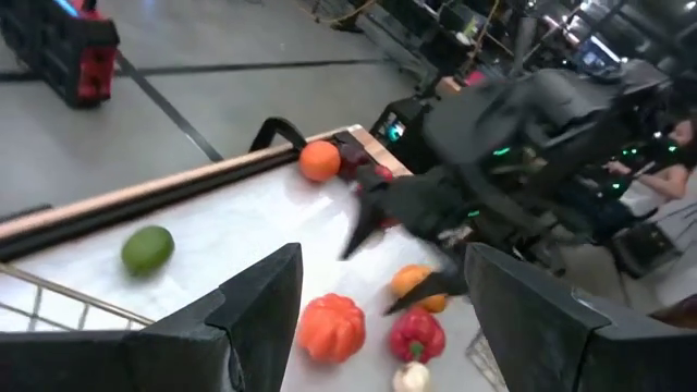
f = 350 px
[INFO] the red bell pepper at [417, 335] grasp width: 7 cm.
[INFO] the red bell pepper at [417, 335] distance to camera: 47 cm.
